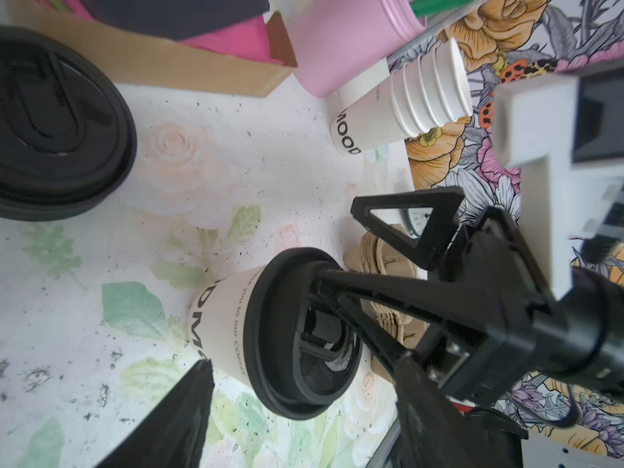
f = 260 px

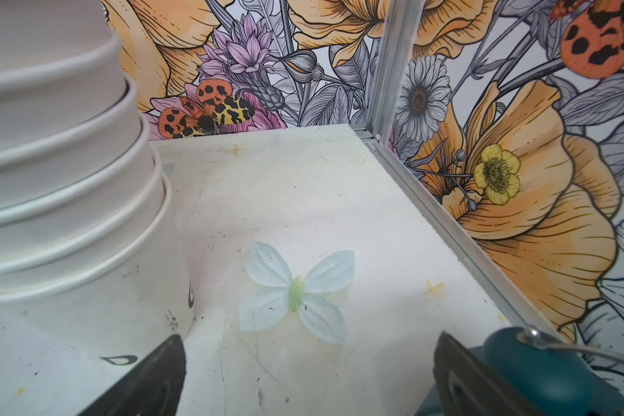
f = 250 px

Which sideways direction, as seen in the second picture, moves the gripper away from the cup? Right.
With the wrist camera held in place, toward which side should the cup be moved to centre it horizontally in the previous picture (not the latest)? Left.
